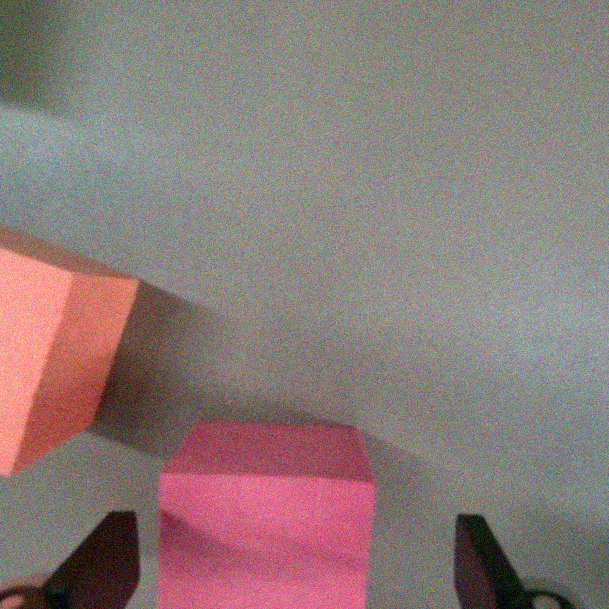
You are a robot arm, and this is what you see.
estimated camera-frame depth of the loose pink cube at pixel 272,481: 6.0 inches
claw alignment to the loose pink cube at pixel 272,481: 0.2 inches to the left, 0.9 inches up
